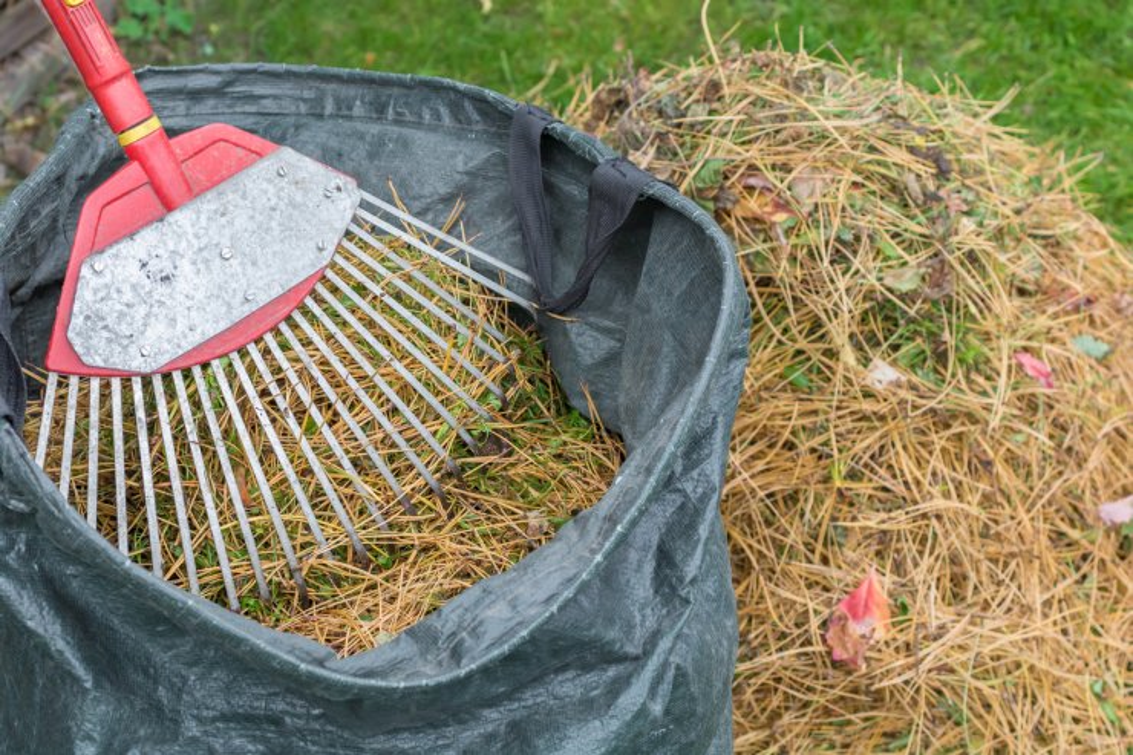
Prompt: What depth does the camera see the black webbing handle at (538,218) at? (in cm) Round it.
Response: 128 cm

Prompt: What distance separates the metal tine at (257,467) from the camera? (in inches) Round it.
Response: 48 in

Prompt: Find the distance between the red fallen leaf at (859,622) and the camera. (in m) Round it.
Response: 1.29 m

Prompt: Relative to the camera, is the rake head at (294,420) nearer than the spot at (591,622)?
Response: No

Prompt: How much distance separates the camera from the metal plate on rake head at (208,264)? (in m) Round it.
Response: 1.24 m

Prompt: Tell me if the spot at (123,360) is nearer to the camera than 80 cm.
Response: No

